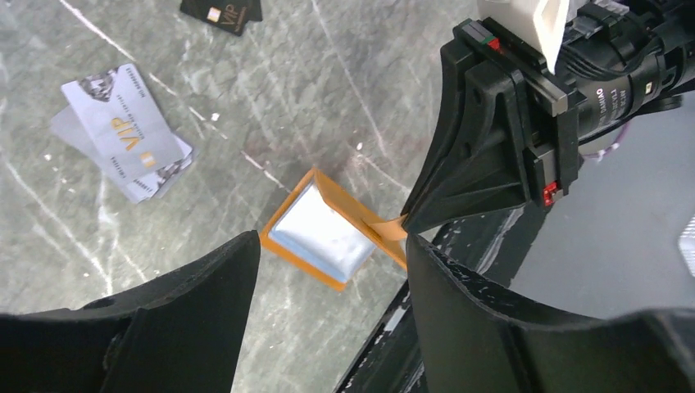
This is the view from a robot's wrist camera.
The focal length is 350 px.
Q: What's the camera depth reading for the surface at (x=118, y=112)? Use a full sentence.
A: In camera coordinates, the surface at (x=118, y=112) has a depth of 11.0 in.
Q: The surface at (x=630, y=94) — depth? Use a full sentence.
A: Along the camera's viewing axis, the surface at (x=630, y=94) is 6.7 in out.
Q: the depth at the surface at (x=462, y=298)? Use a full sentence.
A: The camera sees the surface at (x=462, y=298) at a depth of 3.2 in.
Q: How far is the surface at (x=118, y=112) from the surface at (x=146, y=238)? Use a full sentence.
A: distance from the surface at (x=118, y=112) to the surface at (x=146, y=238) is roughly 4.1 in
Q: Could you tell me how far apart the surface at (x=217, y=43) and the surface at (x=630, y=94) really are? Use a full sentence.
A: As the crow flies, the surface at (x=217, y=43) to the surface at (x=630, y=94) is 12.1 in.
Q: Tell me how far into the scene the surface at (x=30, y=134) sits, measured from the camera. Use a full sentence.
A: The depth of the surface at (x=30, y=134) is 10.4 in.
